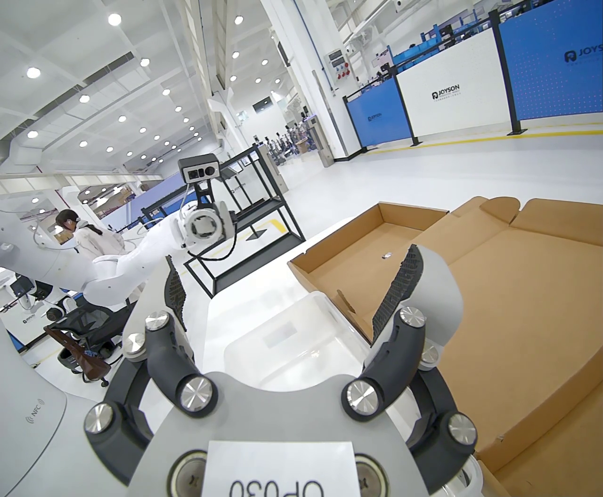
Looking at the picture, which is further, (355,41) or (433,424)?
(355,41)

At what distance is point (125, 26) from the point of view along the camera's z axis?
108.69 inches

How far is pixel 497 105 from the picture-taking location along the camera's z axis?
2224 mm

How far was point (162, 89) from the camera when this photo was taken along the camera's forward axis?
4.583 metres

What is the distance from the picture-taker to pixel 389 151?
376.6 cm

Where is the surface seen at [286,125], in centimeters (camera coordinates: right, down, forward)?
(-8.5, -294.9, 534.9)

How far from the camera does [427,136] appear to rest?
3373mm

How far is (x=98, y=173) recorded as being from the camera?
5201 mm

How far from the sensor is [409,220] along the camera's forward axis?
58.2 cm

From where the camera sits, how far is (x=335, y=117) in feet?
13.421

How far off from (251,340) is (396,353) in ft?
1.237

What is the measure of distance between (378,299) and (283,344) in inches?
7.43

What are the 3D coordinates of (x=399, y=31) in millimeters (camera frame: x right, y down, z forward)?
(2025, -4027, 3820)

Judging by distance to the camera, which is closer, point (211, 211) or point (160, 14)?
point (211, 211)

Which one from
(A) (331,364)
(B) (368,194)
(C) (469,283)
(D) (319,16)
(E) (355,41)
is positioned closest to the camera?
(C) (469,283)

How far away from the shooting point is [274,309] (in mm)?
596

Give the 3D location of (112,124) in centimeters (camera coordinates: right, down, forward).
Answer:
(-366.8, -265.0, 460.1)

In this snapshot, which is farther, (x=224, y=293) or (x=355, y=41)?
(x=355, y=41)

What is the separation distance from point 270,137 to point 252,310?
5.782 meters

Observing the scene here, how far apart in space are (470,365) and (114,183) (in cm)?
659.6

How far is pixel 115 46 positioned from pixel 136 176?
2800mm

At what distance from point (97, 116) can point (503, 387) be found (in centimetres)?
586.1

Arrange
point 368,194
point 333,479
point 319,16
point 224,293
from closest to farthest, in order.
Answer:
1. point 333,479
2. point 224,293
3. point 368,194
4. point 319,16
